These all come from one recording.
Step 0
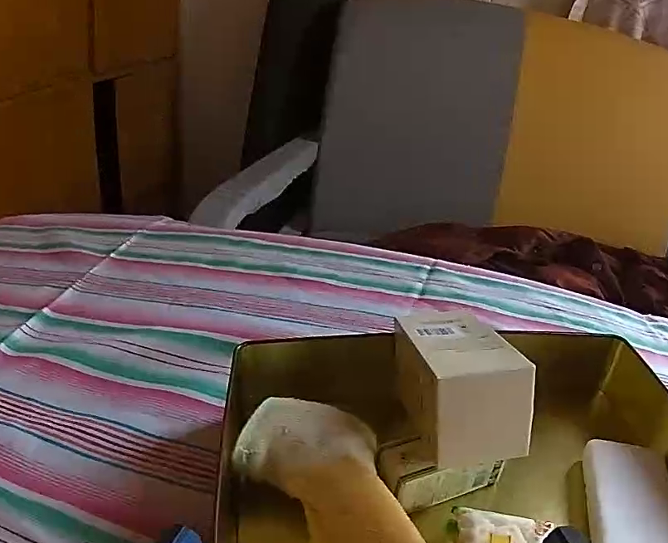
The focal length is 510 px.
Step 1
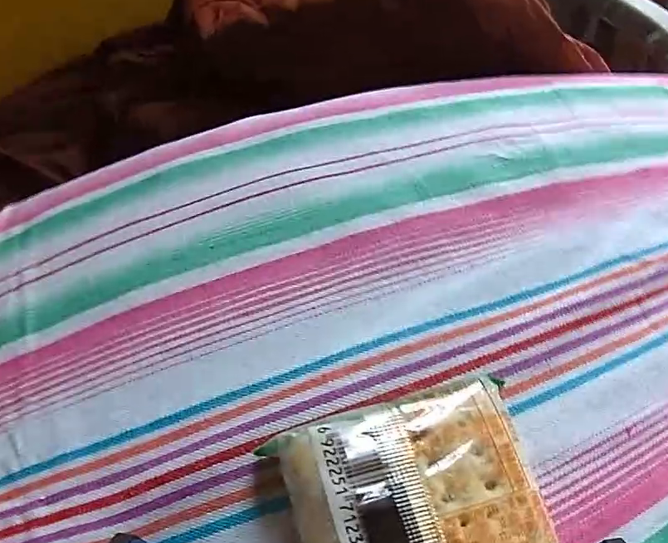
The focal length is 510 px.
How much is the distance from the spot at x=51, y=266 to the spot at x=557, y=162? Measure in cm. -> 19.2
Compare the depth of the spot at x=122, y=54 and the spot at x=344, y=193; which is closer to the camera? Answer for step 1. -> spot at x=344, y=193
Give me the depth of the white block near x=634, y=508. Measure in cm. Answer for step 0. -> 22.8
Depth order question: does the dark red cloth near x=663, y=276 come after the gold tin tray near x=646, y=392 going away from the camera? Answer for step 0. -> yes
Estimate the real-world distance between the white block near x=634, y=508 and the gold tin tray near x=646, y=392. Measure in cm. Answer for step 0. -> 9.5
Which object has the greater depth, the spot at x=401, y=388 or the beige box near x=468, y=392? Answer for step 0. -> spot at x=401, y=388
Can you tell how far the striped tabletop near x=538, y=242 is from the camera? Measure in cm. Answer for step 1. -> 15.7
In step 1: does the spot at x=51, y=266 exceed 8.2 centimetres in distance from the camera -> yes
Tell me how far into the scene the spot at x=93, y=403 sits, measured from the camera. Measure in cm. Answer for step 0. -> 32.3
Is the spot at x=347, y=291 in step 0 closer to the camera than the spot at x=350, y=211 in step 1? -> no
